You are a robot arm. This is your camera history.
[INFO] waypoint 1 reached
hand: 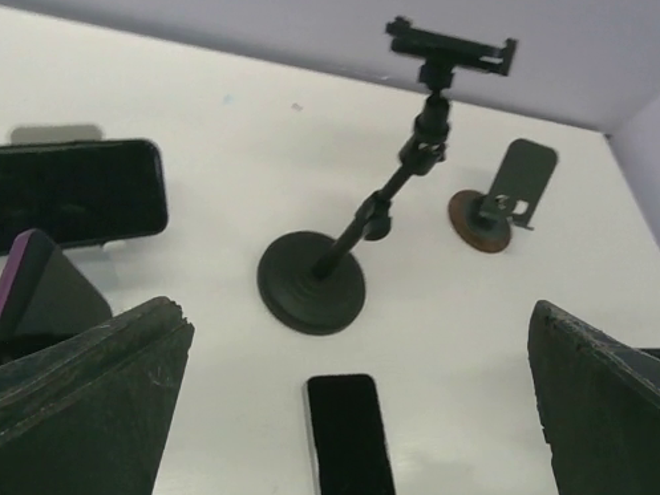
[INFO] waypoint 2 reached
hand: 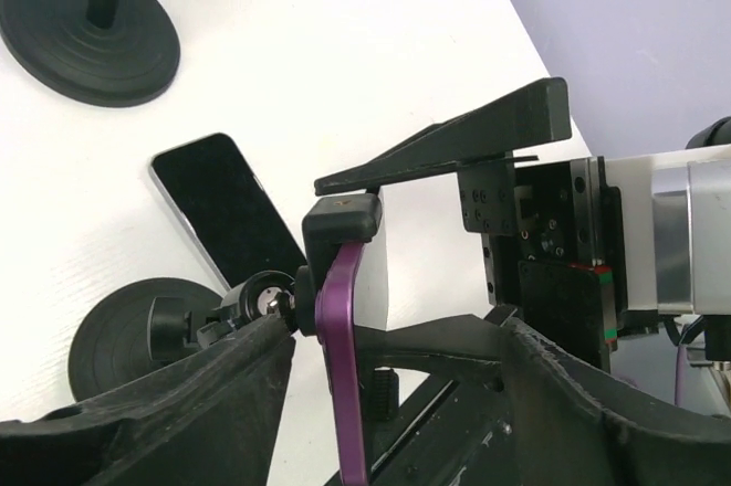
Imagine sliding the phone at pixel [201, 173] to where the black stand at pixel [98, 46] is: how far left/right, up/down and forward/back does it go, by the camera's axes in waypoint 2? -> 61 millimeters left, 85 millimeters up, 33 millimeters back
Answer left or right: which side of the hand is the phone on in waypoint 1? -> left
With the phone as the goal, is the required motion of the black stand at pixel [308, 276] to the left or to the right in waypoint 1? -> left
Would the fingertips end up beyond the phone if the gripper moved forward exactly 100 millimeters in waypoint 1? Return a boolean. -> false
